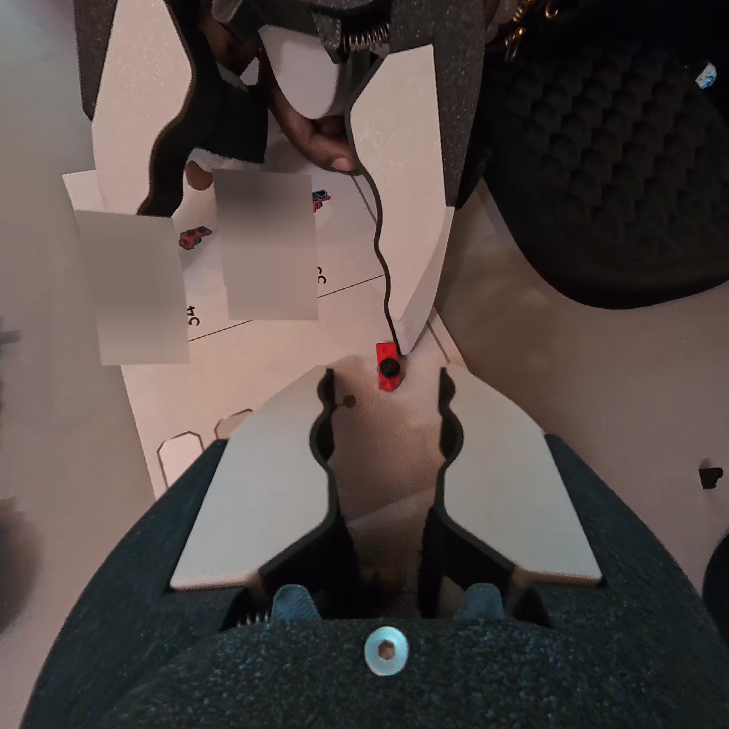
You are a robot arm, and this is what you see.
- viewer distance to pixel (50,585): 123 millimetres
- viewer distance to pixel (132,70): 123 millimetres
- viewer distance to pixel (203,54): 126 millimetres
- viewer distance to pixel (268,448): 90 millimetres
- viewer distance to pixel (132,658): 52 millimetres
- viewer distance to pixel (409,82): 112 millimetres
